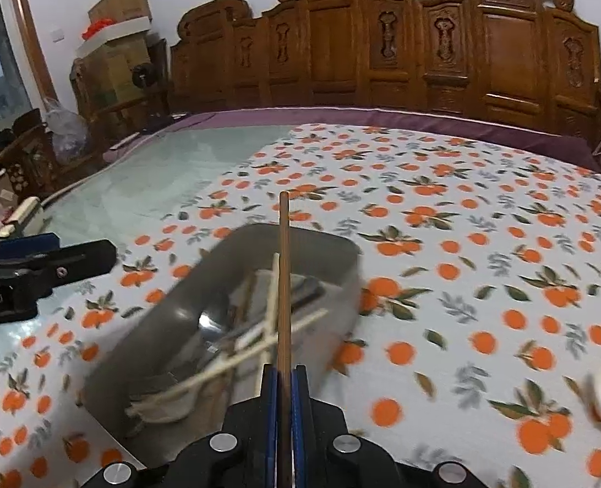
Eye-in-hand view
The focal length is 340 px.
Query: Can you tell how far the point at (262, 62) is from the camera? (in millimetres) Answer in a sentence.
Result: The z-distance from the camera to the point at (262, 62) is 1440mm.
Query: Can you tell how far the point at (386, 484) is from the camera? (in millimetres) Answer in a sentence.
Result: The z-distance from the camera to the point at (386, 484) is 57mm.
Query: Can you tell how far the point at (498, 240) is from the camera? (in millimetres) Answer in a sentence.
Result: The z-distance from the camera to the point at (498, 240) is 316mm.
